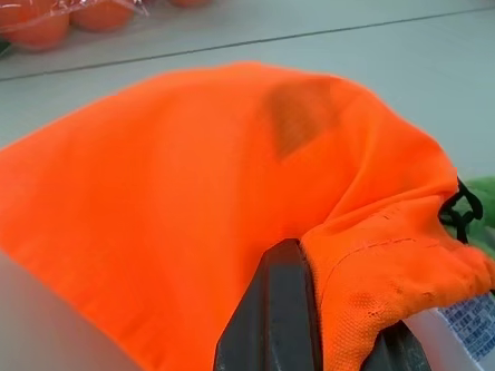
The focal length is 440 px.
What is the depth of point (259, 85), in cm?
11.7
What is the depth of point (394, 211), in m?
0.095
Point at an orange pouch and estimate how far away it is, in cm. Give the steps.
Location: (329, 176)
Edges: (133, 357), (341, 79)
Size in pixels = √((341 − 133)² + (357 − 79)²) = 347 px
Physical size ≈ 9.1 cm
Depth = focal length × physical size ÷ size in pixels = 440 × 9.1 ÷ 347 = 11.5 cm
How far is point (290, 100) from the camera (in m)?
0.116
